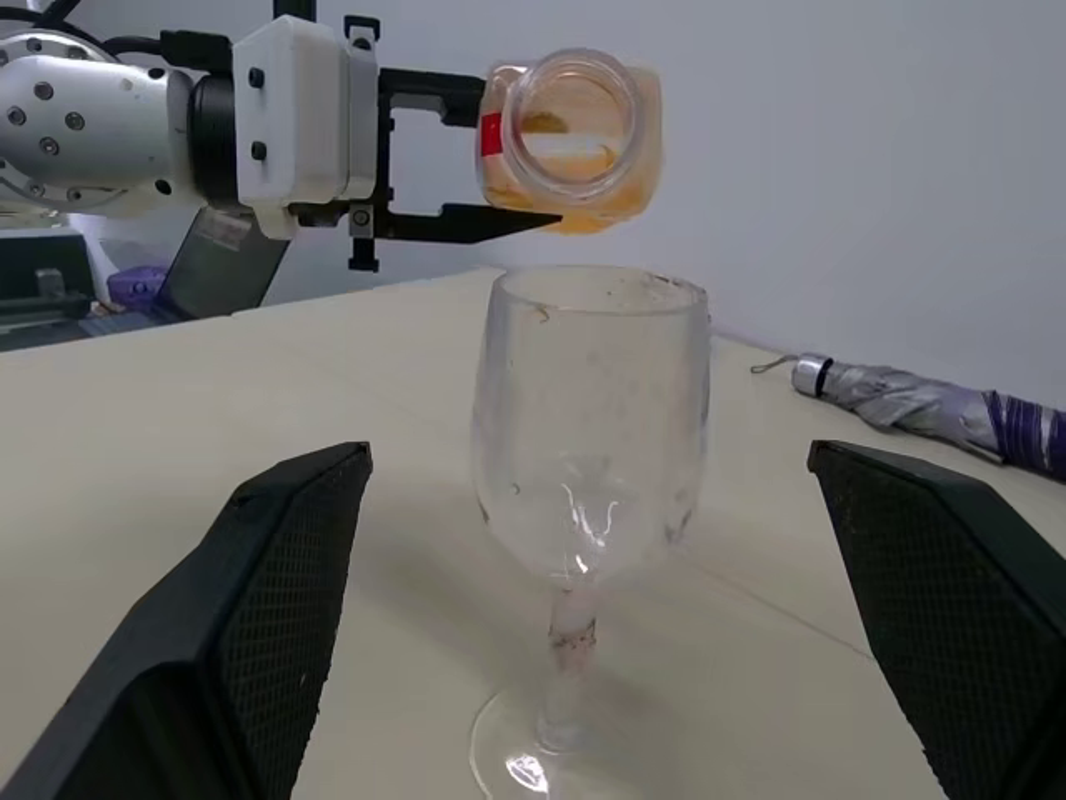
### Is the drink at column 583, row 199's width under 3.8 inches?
Yes.

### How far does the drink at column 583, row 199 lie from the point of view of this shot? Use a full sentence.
The z-distance from the camera to the drink at column 583, row 199 is 21.9 centimetres.

